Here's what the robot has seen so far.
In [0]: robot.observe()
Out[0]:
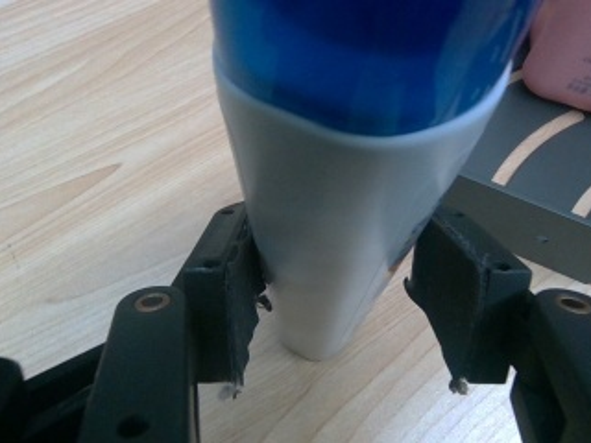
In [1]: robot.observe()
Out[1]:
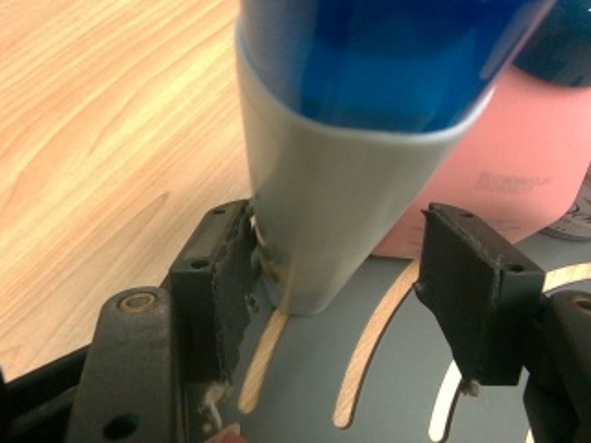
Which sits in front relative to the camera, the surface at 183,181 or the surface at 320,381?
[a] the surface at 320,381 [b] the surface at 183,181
[a] the surface at 320,381
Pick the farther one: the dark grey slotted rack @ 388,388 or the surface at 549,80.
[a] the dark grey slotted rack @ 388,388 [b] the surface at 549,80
[a] the dark grey slotted rack @ 388,388
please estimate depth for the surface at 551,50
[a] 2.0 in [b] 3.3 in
[b] 3.3 in
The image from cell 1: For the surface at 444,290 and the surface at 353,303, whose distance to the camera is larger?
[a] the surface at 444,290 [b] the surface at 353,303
[b] the surface at 353,303
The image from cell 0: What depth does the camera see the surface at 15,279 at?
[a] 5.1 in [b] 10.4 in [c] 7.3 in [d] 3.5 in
[c] 7.3 in
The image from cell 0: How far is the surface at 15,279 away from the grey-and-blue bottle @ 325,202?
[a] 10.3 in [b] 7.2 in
[b] 7.2 in
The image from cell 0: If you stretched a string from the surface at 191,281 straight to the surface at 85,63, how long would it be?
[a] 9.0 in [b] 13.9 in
[a] 9.0 in
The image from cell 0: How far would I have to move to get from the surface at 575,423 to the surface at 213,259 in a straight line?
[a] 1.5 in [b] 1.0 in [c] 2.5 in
[c] 2.5 in
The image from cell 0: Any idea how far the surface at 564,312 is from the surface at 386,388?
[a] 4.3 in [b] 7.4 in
[a] 4.3 in
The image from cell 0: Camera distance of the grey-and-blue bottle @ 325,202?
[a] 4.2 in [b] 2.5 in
[b] 2.5 in
